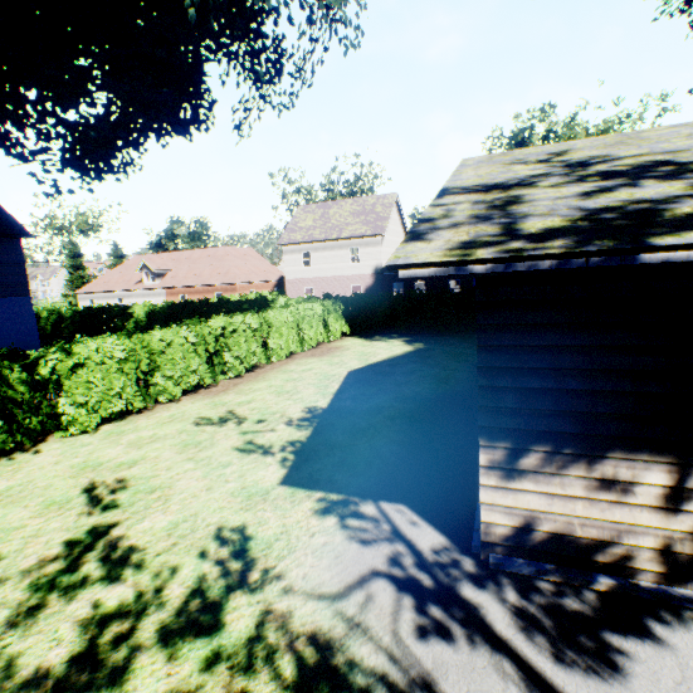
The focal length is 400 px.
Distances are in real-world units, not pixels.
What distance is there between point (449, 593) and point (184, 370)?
403 inches

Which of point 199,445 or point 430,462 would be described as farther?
point 199,445

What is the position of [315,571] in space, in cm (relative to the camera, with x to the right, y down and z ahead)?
(-38, 272, 498)

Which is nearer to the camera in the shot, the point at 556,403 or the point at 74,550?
the point at 556,403

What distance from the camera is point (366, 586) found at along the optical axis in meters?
4.70

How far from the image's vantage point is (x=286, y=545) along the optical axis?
5.50 metres

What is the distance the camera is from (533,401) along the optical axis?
4321 mm

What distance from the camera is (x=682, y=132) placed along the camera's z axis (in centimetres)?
643

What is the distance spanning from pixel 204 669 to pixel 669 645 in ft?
14.0

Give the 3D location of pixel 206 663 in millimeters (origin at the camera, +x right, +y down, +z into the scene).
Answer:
(-1315, 2977, 3903)

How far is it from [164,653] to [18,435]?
761cm

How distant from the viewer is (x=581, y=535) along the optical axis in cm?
440

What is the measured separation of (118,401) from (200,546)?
22.8 feet

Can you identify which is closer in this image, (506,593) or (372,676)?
(372,676)

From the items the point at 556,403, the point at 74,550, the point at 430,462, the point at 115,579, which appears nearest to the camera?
the point at 556,403

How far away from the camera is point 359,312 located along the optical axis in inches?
919

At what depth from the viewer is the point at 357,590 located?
465 cm

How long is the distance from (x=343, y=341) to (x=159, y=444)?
13332 millimetres

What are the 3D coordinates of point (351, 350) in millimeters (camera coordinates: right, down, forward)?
(237, 147, 19004)

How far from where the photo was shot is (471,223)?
391cm

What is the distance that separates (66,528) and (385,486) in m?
4.96

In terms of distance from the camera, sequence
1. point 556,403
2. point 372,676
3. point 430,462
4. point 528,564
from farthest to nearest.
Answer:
point 430,462
point 528,564
point 556,403
point 372,676

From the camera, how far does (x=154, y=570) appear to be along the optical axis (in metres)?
5.19
